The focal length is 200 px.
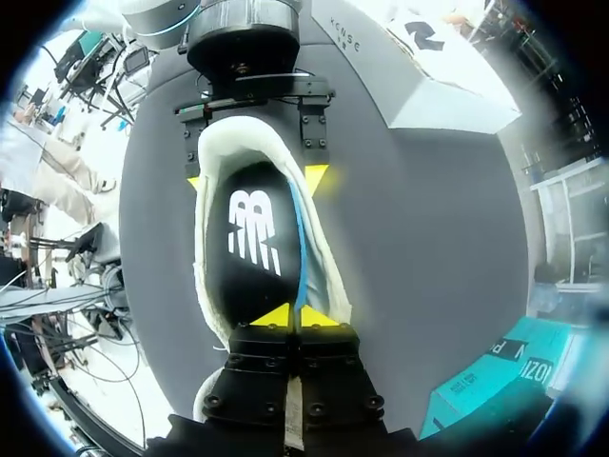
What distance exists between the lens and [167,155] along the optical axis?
21.4 cm

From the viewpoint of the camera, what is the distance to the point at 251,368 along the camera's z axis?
2.51 inches

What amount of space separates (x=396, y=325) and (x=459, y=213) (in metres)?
0.165

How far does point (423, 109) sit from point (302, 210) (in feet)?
0.677

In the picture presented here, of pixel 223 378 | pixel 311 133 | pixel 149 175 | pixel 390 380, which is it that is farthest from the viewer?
pixel 149 175

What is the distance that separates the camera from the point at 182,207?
0.675 ft

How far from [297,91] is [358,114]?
123 mm

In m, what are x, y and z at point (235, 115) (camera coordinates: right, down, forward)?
(-0.080, -0.147, 0.219)

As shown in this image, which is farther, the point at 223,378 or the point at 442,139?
the point at 442,139

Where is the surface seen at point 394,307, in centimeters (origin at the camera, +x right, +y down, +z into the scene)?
(10.6, 8.5, 19.2)

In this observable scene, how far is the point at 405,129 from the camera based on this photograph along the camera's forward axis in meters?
0.214

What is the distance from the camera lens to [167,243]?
20.2 cm

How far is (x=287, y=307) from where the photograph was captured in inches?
3.98

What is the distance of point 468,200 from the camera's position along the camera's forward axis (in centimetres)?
20.4

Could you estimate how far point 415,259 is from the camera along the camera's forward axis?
0.197 metres

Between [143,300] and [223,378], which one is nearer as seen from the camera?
[223,378]

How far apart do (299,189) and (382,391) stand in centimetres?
26.2

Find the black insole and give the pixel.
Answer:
(255, 238)
